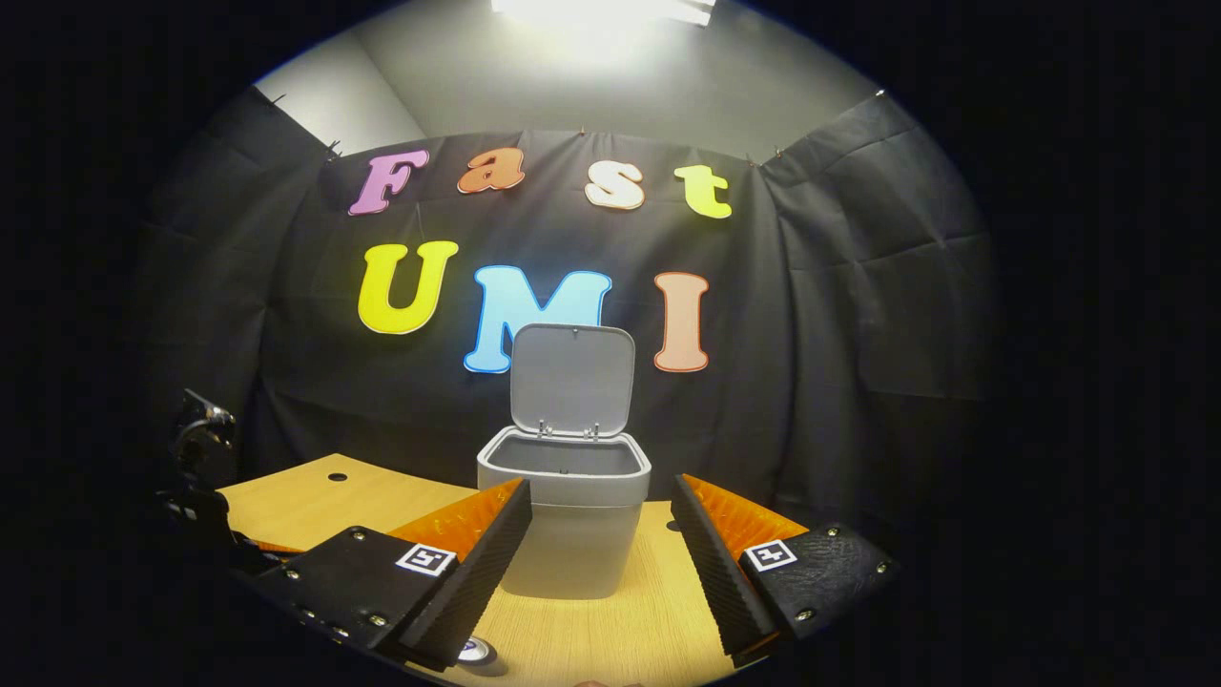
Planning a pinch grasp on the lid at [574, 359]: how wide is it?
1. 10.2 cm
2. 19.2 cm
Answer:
2.
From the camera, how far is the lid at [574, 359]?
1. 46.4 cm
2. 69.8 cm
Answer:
1.
